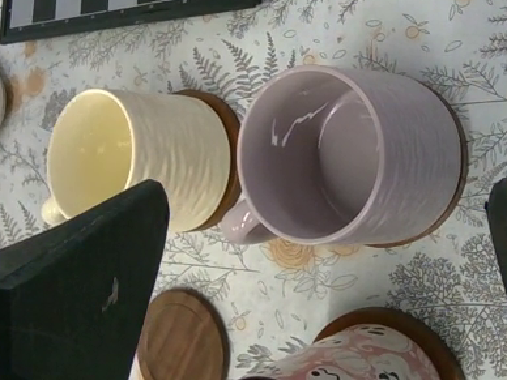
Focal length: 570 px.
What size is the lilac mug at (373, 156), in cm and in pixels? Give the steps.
Real span: about 12.3 cm
Edges: (238, 154), (461, 158)
Span in the image = sqrt((461 - 238)^2 + (158 - 154)^2) = 223 px
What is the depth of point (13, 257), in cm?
9.1
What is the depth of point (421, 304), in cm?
34.6
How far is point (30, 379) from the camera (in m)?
0.082
